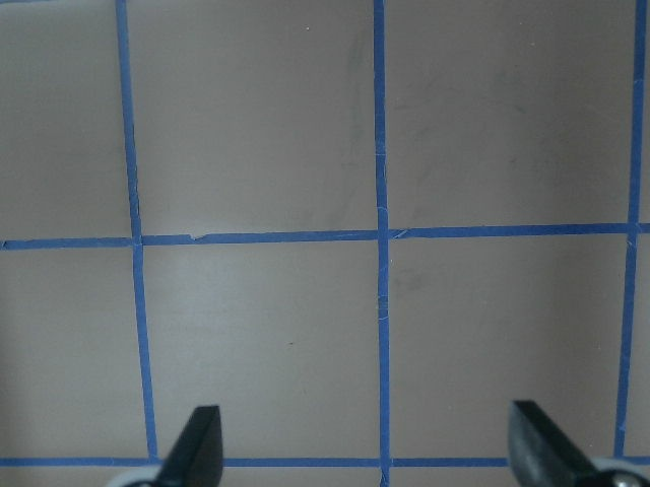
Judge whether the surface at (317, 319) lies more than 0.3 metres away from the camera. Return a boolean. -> true
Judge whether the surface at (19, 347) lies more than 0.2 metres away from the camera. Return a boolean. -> true
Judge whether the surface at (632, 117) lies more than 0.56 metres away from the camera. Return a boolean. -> false
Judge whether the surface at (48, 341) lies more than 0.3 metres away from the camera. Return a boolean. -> true
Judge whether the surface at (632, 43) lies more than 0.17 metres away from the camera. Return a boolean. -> true
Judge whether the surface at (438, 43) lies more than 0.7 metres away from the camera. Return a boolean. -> false
